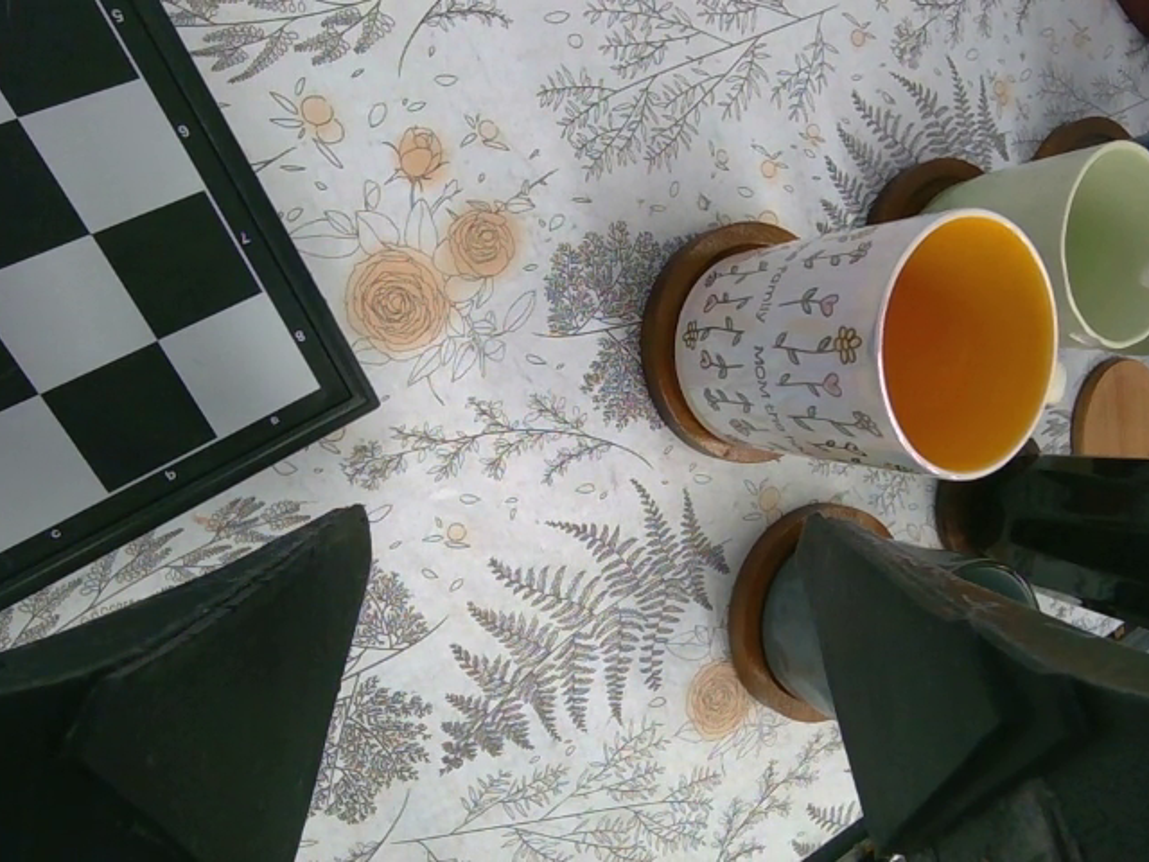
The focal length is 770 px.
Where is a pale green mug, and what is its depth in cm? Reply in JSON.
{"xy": [1115, 255], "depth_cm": 35.9}
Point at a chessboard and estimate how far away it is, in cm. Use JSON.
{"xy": [94, 358], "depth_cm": 23.2}
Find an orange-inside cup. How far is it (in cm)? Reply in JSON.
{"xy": [972, 331], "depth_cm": 28.4}
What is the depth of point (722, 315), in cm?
29.9
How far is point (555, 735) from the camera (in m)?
0.336
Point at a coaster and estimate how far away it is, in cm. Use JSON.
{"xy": [771, 552], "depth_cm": 37.1}
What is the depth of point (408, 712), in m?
0.306
